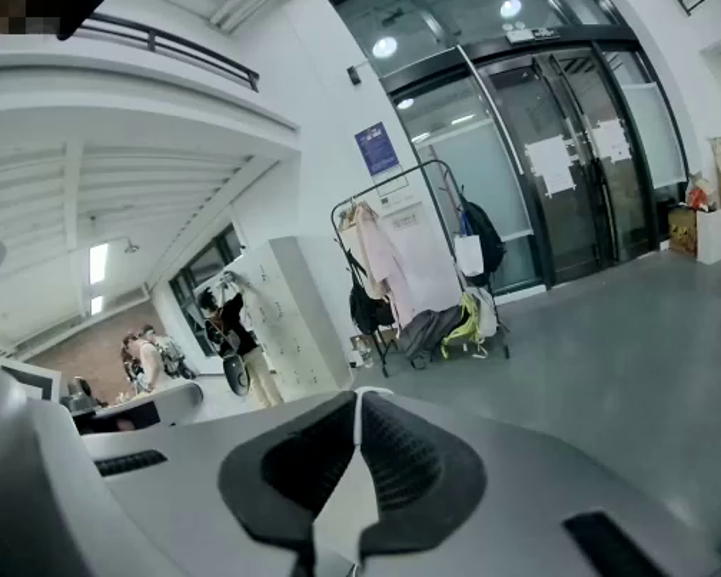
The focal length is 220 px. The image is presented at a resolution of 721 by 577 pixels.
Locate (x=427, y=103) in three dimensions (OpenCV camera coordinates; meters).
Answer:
(0.712, -1.974, 1.838)

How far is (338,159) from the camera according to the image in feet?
6.508

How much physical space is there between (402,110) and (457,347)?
8.183 feet

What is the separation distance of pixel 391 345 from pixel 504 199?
1.948m

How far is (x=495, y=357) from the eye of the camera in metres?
1.501

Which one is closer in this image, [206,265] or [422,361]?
[422,361]

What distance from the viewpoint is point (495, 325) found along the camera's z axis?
1504mm

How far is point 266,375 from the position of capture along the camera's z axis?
6.873ft

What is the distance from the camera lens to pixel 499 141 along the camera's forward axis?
1.725m

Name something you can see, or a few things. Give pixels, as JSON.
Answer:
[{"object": "black metal clothes rack", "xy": [459, 214]}]

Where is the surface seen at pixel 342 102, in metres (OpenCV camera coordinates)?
(-0.180, -1.860, 1.761)

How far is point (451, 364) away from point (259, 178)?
288.7 centimetres

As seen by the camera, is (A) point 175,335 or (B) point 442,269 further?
(A) point 175,335

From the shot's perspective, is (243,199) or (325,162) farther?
(243,199)

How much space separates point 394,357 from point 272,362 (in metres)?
1.611

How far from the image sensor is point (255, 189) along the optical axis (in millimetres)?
2416

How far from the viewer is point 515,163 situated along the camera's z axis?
1.692 meters

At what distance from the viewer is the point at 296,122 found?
1.937 meters
